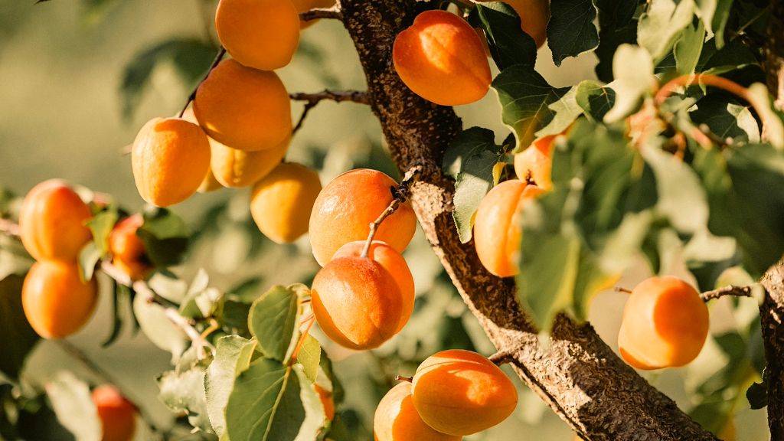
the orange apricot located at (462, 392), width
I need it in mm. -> about 46 millimeters
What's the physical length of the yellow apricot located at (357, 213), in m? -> about 0.046 meters
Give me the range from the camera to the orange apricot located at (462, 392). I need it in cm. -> about 48.2 centimeters
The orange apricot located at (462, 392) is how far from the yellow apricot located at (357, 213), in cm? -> about 9.3 centimeters
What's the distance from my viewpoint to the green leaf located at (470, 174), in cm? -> about 50.2 centimeters
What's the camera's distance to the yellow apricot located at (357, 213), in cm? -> about 50.8 centimeters
